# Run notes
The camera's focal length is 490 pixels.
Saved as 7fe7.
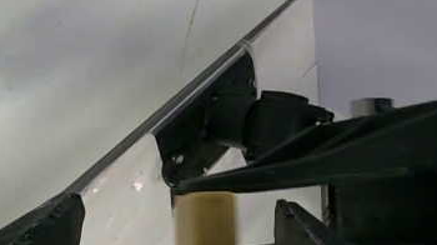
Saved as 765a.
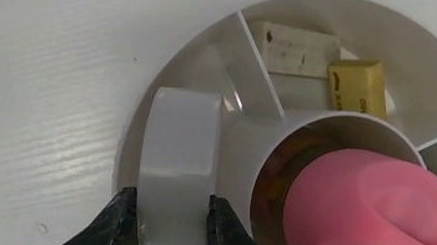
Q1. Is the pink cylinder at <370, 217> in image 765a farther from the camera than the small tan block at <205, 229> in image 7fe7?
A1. No

